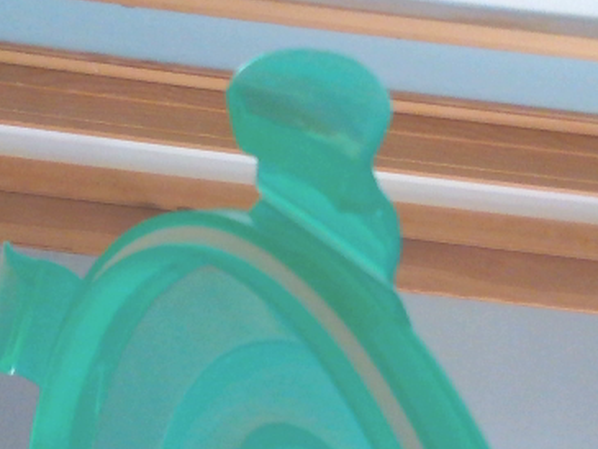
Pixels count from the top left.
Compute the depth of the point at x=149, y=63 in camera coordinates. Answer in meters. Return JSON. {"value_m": 1.65}
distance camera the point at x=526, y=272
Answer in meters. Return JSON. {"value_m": 2.04}
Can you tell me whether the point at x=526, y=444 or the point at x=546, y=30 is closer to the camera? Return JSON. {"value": "point at x=546, y=30"}
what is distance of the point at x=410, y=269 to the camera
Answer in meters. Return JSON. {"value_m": 2.03}
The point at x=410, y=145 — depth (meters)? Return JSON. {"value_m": 1.75}
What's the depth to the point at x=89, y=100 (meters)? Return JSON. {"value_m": 1.76}
